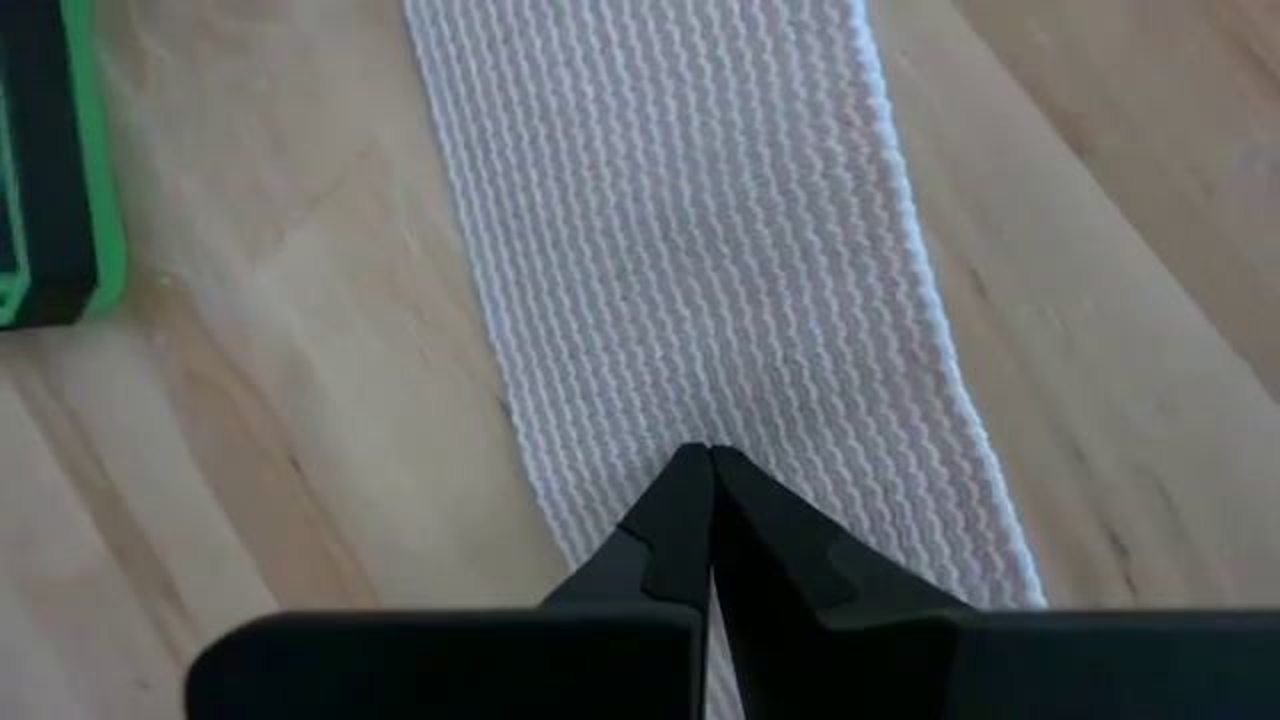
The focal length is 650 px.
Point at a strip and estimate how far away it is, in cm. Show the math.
Location: (681, 263)
Edges: (501, 364), (923, 248)
Span in the image = √((923 - 501)² + (364 - 248)²) = 438 px
Physical span ≈ 7.4 cm
Distance from the camera = focal length · physical span / span in the image = 650 · 7.4 / 438 = 11.0 cm
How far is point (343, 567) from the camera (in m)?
0.140
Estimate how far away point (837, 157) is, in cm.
9.7
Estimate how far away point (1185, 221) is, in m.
0.084
